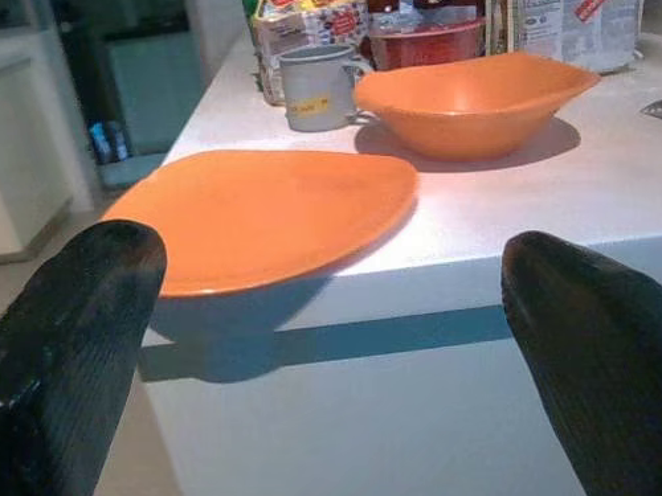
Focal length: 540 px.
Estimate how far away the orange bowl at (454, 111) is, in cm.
37.4
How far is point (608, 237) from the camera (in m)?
0.299
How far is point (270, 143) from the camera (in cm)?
55.8
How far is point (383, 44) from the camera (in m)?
0.588
